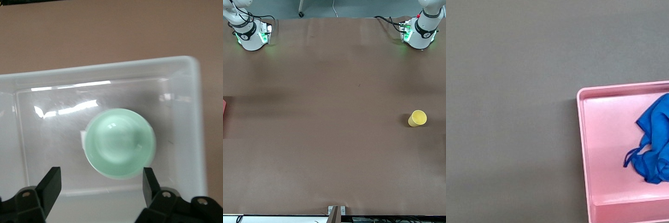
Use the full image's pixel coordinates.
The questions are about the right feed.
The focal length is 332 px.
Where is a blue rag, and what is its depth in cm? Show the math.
Position in the image: (664, 139)
Edges: (652, 183), (667, 93)
Span in pixels = sqrt((667 - 652)^2 + (183 - 93)^2) = 91 px
Actual span: about 17.4 cm
Distance from the camera = focal length * actual span / span in pixels = 332 * 17.4 / 91 = 63.5 cm
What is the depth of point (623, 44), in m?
0.630
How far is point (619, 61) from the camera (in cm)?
63.3
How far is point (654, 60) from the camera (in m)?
0.633
